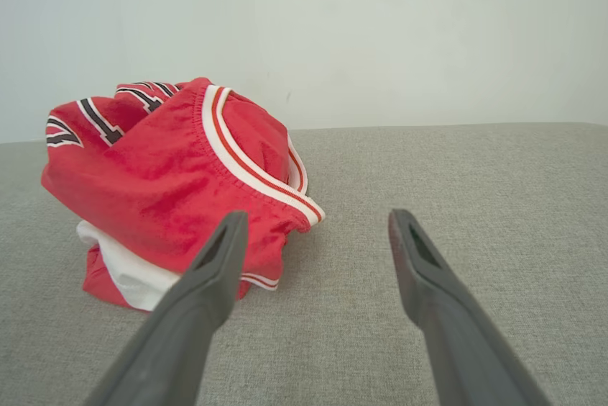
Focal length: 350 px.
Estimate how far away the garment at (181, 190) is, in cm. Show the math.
Actual size: about 16.0 cm
Opposite edges: (68, 207), (305, 172)
Apparent size = sqrt((305 - 68)^2 + (207 - 172)^2) = 240 px
Distance = focal length * actual size / apparent size = 350 * 16.0 / 240 = 23.3 cm
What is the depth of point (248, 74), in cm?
60.3
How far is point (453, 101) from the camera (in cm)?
60.2
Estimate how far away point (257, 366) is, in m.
0.200
